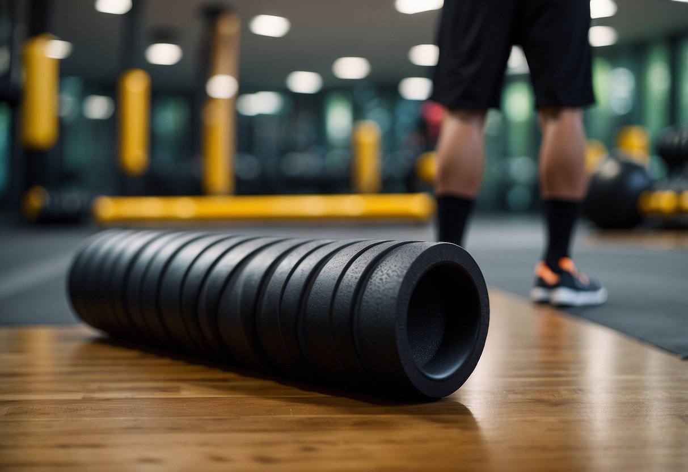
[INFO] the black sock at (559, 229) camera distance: 2.9 m
